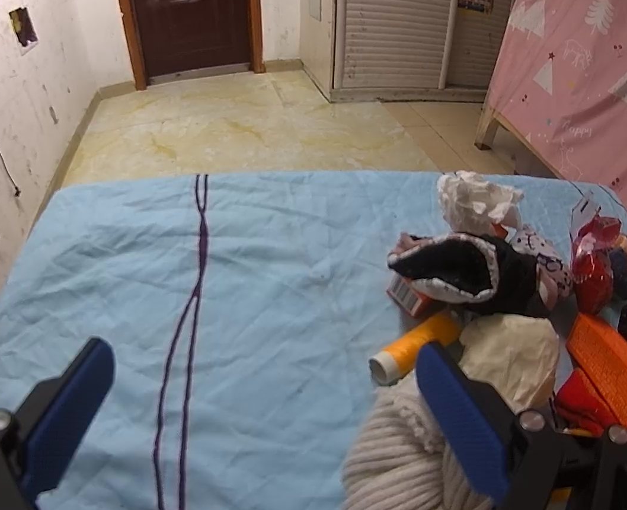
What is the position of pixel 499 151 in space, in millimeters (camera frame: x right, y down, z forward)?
(1051, -558, 1794)

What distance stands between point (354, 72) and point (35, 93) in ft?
5.472

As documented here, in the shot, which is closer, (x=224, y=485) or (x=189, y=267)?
(x=224, y=485)

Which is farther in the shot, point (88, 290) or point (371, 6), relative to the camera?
point (371, 6)

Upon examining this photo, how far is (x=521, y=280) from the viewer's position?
0.167 metres

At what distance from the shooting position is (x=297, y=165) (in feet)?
5.139

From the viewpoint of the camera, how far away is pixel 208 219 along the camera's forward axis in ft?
0.796

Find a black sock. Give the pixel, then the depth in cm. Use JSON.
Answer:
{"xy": [460, 266], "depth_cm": 16.2}

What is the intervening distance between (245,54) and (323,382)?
8.319ft

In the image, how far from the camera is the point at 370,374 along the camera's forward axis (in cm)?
17.9

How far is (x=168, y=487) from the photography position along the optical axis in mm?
128

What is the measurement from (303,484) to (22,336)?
0.181 m

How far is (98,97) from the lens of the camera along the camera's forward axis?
6.551 feet

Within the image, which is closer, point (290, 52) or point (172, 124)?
point (172, 124)

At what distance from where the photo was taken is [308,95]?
205.7 centimetres

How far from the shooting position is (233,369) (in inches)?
6.88

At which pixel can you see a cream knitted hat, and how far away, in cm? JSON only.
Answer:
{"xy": [412, 494], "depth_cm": 10.0}

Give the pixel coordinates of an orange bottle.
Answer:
(410, 353)

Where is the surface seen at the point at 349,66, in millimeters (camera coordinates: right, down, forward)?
(232, -1049, 1854)

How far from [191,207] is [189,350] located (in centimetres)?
11.2
